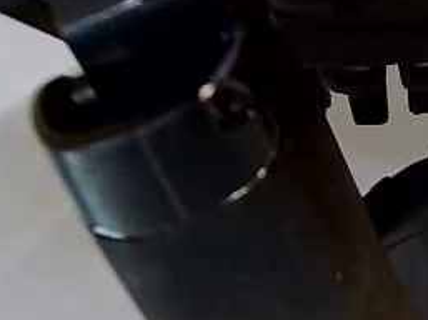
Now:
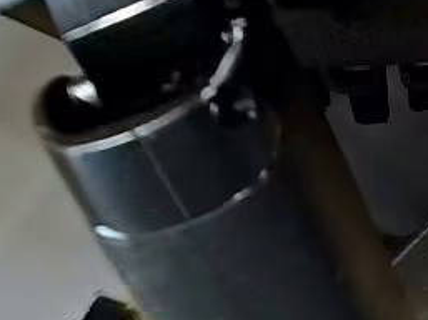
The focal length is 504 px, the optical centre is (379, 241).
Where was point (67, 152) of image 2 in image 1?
on the gripper
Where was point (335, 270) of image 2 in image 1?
on the gripper
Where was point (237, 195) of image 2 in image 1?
on the gripper
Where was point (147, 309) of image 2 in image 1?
on the gripper
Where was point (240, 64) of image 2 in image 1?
on the gripper
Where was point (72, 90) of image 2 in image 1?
on the gripper
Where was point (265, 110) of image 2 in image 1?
on the gripper
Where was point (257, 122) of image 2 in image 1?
on the gripper
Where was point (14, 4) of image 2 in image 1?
on the gripper
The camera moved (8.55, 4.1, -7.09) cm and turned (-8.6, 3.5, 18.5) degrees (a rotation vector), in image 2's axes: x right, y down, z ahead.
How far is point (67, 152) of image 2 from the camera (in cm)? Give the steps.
Same point in image 1: it moves with the camera, so can't triangulate
Depth by eye ≈ 5.5 cm
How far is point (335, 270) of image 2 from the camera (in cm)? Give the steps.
Same point in image 1: it moves with the camera, so can't triangulate
Depth by eye ≈ 6.7 cm
